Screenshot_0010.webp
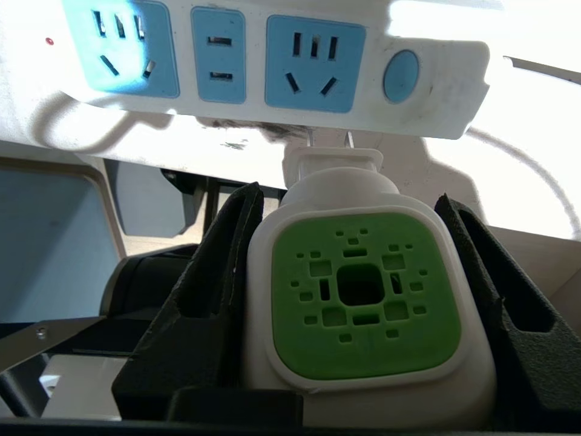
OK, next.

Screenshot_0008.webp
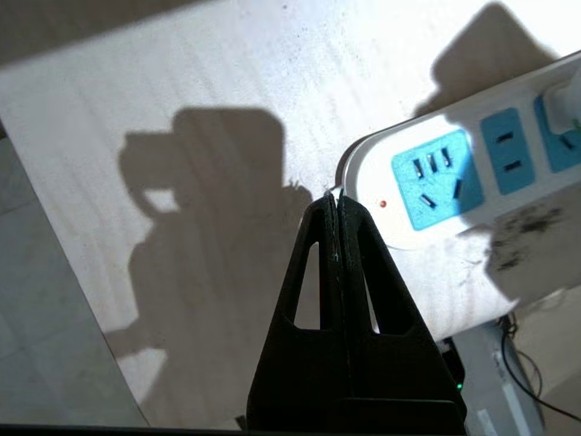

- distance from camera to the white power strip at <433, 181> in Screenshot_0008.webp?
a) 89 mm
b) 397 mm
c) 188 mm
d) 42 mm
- c
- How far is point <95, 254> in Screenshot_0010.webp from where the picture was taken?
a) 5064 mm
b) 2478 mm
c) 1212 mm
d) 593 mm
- c
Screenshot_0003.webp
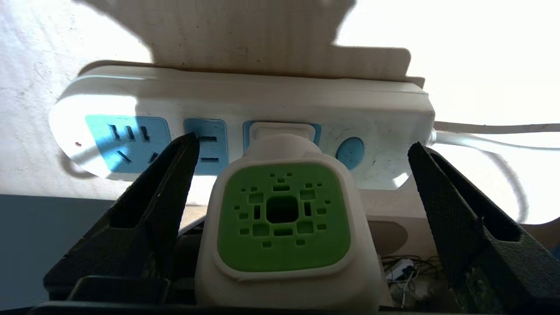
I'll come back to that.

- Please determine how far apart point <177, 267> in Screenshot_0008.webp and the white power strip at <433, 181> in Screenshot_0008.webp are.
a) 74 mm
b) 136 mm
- b
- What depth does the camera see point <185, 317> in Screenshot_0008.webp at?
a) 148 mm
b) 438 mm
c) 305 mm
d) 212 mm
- d
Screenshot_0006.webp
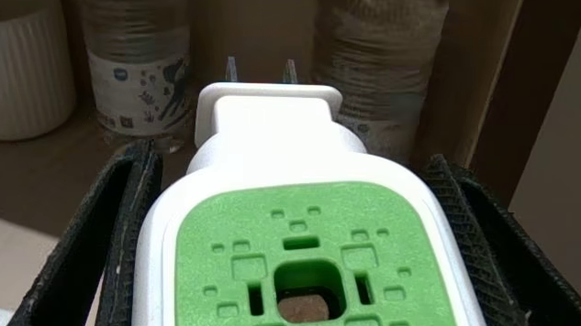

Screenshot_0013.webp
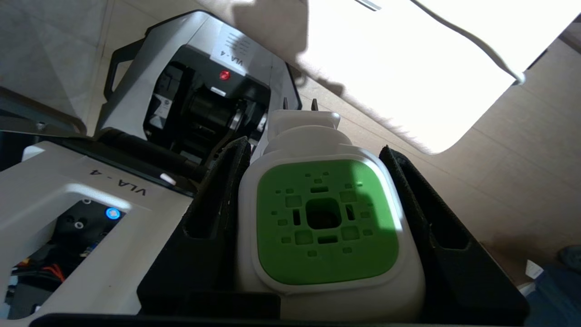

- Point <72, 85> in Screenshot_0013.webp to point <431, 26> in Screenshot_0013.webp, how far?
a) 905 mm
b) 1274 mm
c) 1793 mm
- b
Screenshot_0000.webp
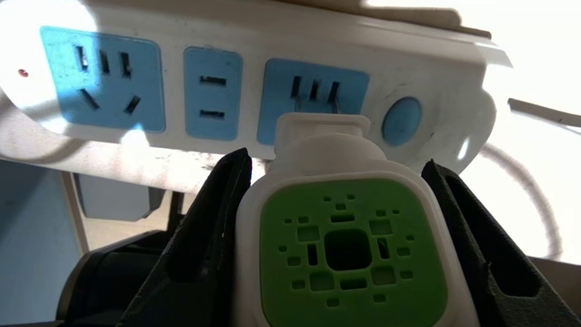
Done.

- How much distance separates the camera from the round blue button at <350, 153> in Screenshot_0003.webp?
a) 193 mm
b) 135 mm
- b
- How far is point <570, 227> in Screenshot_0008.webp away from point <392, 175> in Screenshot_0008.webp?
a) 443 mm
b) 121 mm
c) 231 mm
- b
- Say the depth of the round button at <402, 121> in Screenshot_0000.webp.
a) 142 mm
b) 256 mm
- a
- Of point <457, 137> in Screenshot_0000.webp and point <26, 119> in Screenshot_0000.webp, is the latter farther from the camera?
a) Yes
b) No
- a
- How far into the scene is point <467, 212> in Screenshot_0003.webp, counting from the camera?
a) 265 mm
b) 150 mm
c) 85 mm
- c
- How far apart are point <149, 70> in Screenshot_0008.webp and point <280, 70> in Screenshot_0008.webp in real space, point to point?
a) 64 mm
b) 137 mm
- a
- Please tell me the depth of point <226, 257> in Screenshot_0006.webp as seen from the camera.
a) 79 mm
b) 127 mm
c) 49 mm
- a
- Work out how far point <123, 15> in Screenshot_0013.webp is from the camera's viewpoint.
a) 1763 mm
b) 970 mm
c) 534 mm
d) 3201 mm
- b
